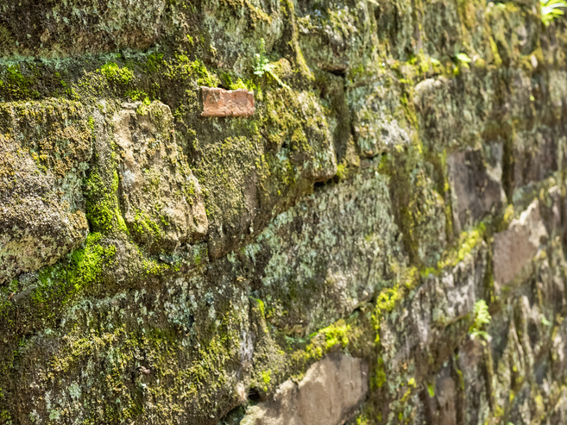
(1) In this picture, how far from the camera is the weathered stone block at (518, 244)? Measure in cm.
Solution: The weathered stone block at (518, 244) sits about 271 centimetres away.
